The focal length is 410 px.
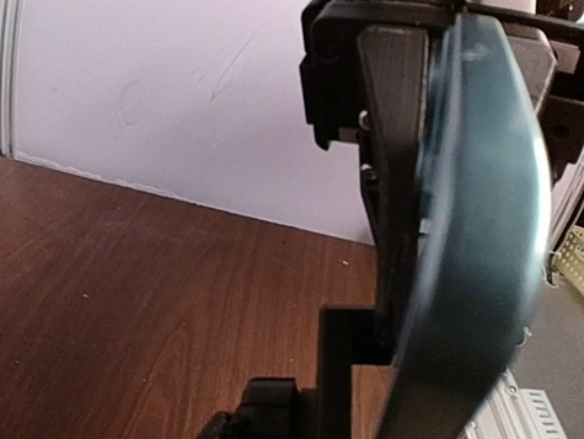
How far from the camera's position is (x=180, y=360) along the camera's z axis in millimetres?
346

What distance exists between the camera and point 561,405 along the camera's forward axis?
372mm

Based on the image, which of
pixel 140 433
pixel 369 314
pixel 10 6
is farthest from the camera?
pixel 10 6

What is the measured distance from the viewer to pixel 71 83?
597 millimetres

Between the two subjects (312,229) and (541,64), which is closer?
(541,64)

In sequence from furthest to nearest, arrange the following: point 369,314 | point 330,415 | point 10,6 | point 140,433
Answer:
point 10,6
point 140,433
point 369,314
point 330,415

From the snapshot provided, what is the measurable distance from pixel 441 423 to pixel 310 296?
1.420 feet

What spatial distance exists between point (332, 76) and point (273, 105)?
1.605 feet

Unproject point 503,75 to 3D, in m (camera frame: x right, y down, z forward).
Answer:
(0.032, -0.022, 0.054)

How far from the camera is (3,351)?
289 mm

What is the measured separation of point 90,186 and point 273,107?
301 mm

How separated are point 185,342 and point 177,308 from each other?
4.8cm

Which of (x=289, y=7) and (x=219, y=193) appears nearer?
(x=289, y=7)

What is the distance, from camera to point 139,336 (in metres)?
0.36

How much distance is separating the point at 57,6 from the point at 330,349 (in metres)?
0.70

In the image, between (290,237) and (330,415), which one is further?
(290,237)

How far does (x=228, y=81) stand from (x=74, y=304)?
1.258ft

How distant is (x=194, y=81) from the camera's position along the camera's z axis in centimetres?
59.2

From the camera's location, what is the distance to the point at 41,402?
26.3 cm

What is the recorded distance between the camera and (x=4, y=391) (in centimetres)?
25.7

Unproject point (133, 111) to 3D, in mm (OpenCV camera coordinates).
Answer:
(-255, -172, 615)

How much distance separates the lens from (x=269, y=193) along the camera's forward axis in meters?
0.66

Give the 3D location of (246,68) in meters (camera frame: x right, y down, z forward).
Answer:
(-0.069, -0.222, 0.581)
